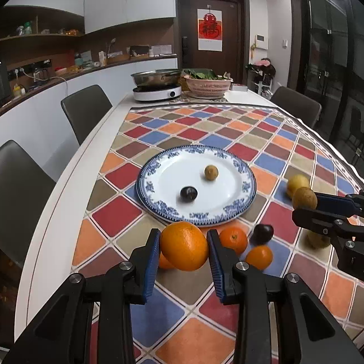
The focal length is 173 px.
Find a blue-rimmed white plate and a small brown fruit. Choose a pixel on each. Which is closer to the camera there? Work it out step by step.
Blue-rimmed white plate: at (230, 206), depth ≈ 26.4 cm
Small brown fruit: at (211, 172), depth ≈ 30.7 cm
Depths: 26.4 < 30.7
Closer to the camera: blue-rimmed white plate
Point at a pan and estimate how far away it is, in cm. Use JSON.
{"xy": [156, 78], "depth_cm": 66.3}
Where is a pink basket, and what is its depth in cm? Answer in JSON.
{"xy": [208, 84], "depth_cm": 67.4}
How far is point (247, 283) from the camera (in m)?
0.065
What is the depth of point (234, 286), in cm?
6.8
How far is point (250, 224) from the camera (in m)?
0.250
